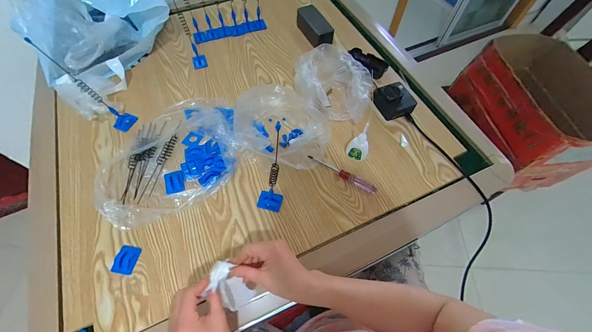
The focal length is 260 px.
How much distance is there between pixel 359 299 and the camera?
37.0 centimetres

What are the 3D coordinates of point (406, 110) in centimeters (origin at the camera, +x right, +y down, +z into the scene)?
(24.7, -12.4, 58.0)

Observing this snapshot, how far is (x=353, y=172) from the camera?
53.7 cm

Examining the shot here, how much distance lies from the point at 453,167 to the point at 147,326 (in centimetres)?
62.3

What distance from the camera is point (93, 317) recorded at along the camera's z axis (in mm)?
407

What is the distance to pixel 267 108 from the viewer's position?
1.831 feet

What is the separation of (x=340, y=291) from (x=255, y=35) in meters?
0.693

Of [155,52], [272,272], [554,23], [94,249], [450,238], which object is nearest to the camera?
[272,272]

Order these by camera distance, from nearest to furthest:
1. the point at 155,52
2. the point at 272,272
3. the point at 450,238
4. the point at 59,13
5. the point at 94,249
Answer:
1. the point at 272,272
2. the point at 94,249
3. the point at 59,13
4. the point at 155,52
5. the point at 450,238

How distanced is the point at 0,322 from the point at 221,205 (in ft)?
5.425

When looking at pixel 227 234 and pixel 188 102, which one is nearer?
pixel 227 234

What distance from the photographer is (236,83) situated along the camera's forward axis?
65.5cm

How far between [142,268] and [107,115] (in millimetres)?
373

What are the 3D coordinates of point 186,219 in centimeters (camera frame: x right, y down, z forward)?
(-20.2, 10.0, 48.0)

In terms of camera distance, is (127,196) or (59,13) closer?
(127,196)

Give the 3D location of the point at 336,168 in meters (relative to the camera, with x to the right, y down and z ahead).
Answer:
(0.082, 0.005, 0.534)

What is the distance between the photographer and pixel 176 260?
0.449m

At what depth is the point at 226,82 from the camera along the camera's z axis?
65.7cm

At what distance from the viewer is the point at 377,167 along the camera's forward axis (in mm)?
542

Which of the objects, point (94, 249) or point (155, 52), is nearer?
point (94, 249)

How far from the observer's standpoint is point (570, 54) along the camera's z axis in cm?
78.2

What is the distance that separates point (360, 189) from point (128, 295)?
44.1cm

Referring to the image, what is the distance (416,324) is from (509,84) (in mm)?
723
